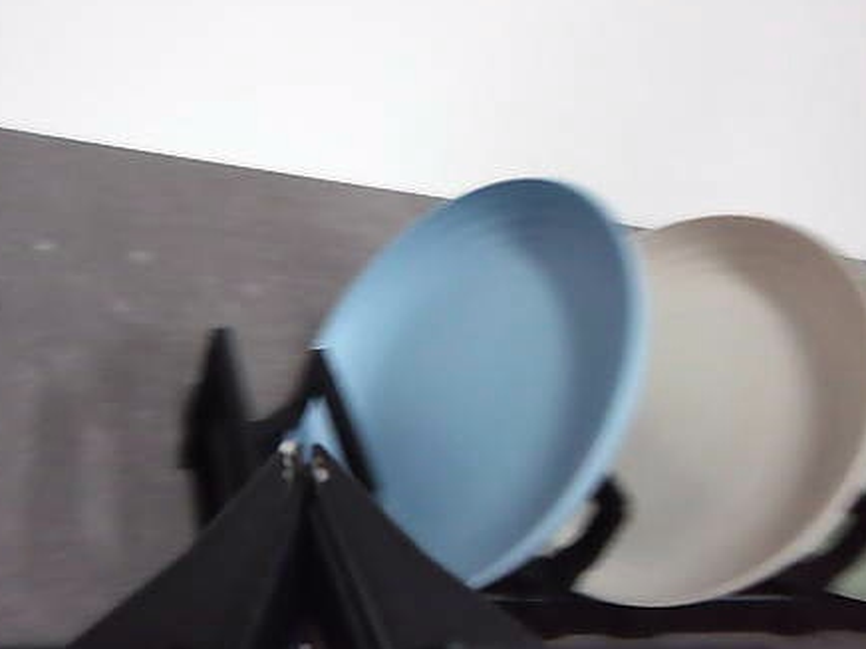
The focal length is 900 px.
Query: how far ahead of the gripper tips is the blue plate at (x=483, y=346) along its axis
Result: 27.8cm
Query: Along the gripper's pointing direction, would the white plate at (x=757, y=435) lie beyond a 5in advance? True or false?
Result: True
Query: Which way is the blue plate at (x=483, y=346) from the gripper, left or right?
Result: Right
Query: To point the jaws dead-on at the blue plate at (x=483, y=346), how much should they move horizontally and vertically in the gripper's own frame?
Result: 8.6cm to the right, then 10.2cm down
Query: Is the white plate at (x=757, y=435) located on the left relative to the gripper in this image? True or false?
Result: False
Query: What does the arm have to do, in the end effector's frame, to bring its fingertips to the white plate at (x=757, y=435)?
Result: 20.7cm to the right, then 13.4cm down, then 24.9cm forward
